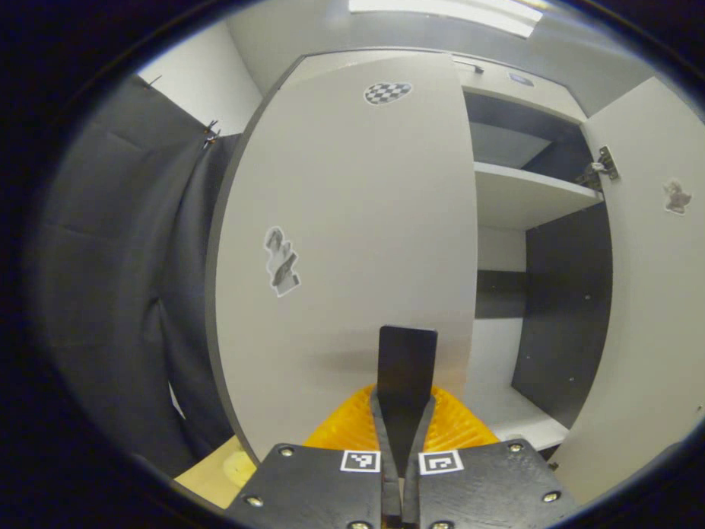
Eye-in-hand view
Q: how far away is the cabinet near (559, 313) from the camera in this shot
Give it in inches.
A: 6.4 in or so.
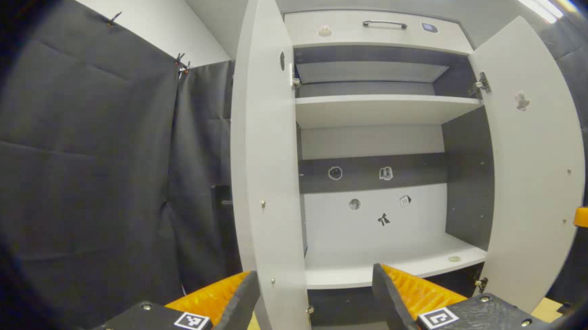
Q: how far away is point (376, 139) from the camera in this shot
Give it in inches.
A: 13.2 in or so.
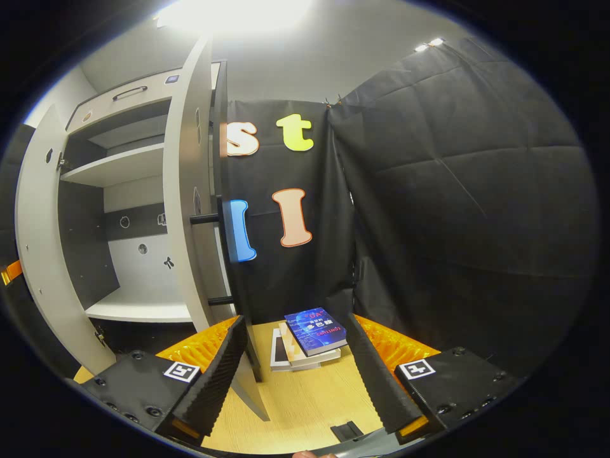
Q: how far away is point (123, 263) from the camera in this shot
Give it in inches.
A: 18.6 in or so.
